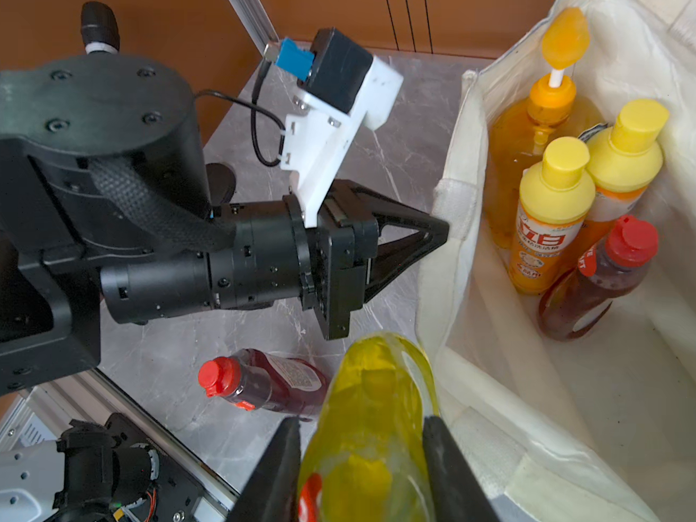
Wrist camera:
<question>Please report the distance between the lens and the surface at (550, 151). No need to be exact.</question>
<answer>Looks like 25 cm.</answer>
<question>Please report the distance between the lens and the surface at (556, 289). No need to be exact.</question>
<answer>Looks like 36 cm.</answer>
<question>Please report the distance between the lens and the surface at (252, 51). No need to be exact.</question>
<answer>Looks like 83 cm.</answer>
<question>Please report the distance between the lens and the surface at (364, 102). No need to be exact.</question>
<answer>Looks like 18 cm.</answer>
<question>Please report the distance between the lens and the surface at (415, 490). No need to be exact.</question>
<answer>Looks like 8 cm.</answer>
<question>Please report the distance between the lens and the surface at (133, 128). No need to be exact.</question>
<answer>Looks like 13 cm.</answer>
